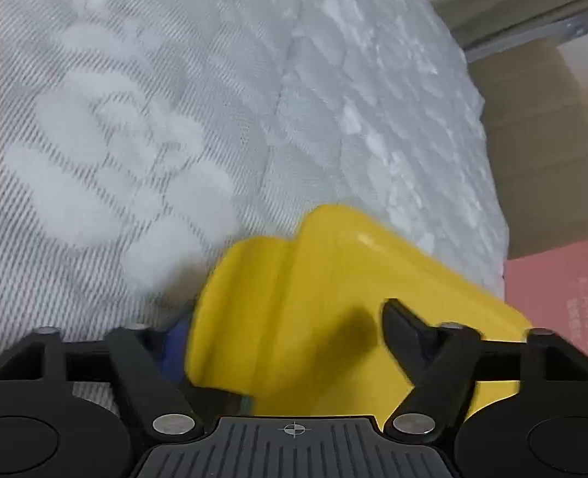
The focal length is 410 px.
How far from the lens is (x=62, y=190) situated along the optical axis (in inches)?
5.78

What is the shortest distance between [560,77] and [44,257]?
1291 mm

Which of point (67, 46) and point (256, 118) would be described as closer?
point (67, 46)

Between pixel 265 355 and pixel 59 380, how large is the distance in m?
0.081

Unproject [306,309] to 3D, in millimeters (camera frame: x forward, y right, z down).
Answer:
(158, 5, 27)

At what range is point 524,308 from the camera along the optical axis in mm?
623

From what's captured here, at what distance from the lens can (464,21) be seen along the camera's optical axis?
1.615 meters

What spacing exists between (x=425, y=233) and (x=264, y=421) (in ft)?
1.286

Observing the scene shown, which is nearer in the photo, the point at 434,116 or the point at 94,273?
the point at 94,273

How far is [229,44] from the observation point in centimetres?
25.3

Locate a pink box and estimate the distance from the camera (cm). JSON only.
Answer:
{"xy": [583, 305], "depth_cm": 53.7}

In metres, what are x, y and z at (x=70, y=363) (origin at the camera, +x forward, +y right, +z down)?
(0.084, -0.053, 0.031)

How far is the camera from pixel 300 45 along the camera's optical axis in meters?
0.329

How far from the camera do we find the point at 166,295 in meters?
0.176

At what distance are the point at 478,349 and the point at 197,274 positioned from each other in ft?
0.448

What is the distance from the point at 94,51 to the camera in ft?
0.557

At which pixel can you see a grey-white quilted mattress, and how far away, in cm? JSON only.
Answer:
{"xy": [102, 76], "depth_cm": 17.1}

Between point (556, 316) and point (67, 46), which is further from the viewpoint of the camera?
point (556, 316)

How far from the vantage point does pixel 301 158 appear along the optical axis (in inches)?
11.25

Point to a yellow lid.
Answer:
[337, 305]
